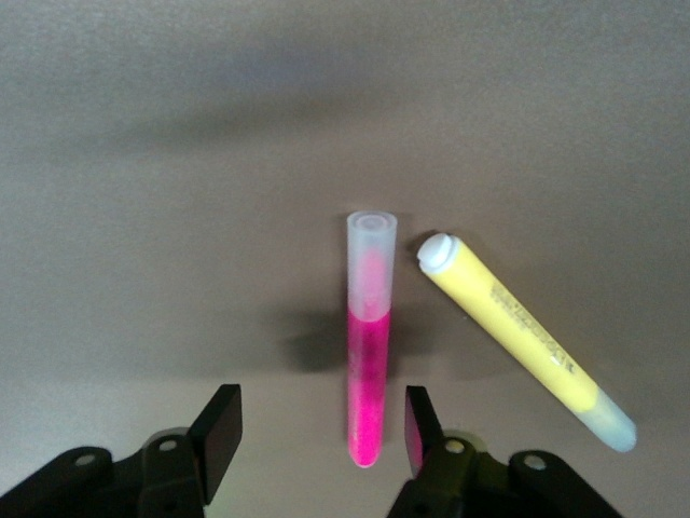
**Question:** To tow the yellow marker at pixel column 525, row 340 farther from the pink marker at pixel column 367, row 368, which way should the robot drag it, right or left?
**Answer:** right

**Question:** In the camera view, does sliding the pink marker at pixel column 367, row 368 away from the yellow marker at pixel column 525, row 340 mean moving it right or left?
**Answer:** left

